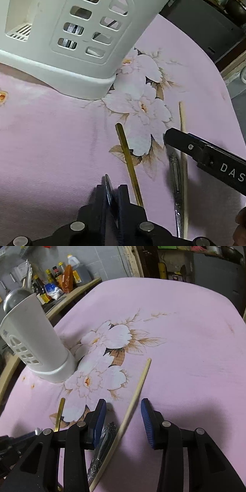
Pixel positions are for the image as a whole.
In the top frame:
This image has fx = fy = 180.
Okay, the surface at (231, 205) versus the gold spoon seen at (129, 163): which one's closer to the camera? gold spoon seen at (129, 163)
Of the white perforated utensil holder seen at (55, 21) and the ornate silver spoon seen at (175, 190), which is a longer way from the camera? ornate silver spoon
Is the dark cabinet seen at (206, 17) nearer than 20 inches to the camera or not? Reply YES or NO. NO
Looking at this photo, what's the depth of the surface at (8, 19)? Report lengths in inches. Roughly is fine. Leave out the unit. 4
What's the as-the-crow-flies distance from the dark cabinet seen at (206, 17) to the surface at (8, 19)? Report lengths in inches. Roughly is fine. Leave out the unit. 46
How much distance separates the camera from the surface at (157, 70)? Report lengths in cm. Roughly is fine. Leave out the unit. 26
